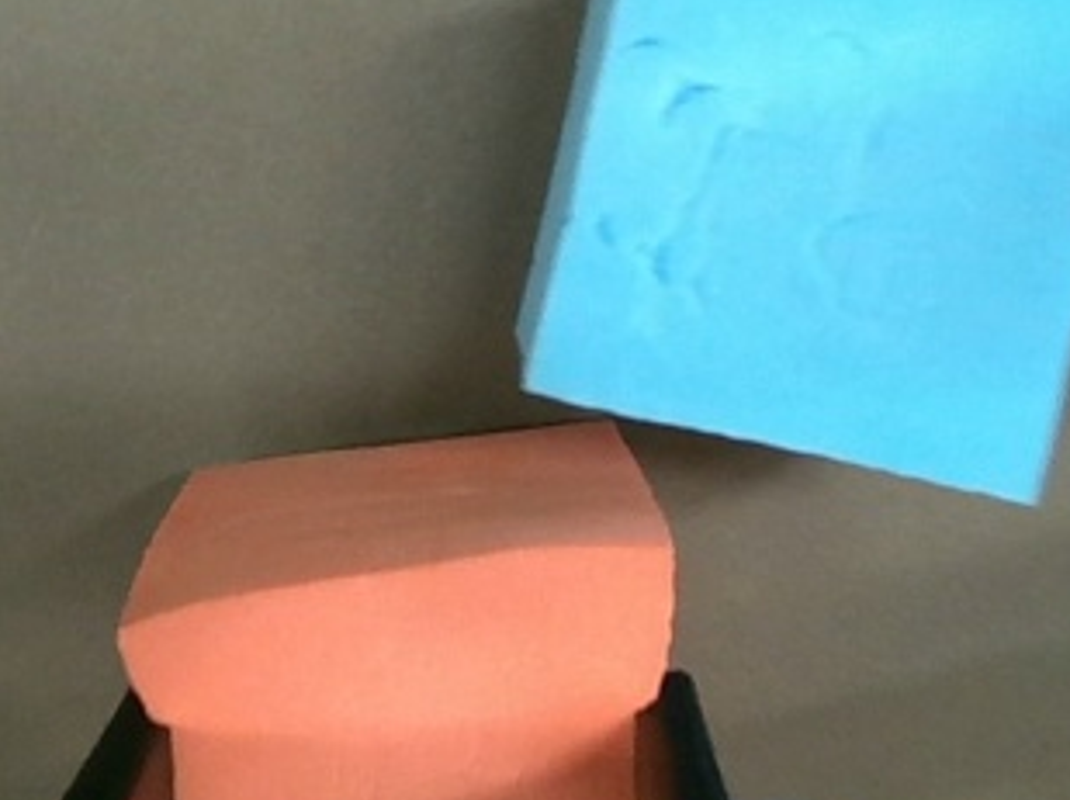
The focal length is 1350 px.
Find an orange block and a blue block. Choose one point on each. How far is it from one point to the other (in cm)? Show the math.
Orange block: pixel (396, 649), depth ≈ 14.0 cm
Blue block: pixel (850, 129), depth ≈ 14.8 cm
Gap in the image plane ≈ 7.4 cm
Depth gap = 14.8 − 14.0 = 0.8 cm
Straight-line distance = √(gap in the image plane² + depth gap²) = √(7.4² + 0.8²) = 7.4 cm
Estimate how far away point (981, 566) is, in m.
0.209
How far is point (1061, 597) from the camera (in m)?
0.210
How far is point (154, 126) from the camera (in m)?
0.206
